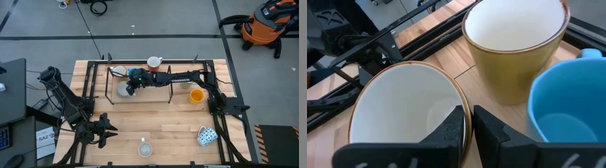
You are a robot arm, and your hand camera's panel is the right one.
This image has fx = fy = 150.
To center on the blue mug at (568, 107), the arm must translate right.
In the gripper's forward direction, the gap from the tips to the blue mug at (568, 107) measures 5.6 cm.
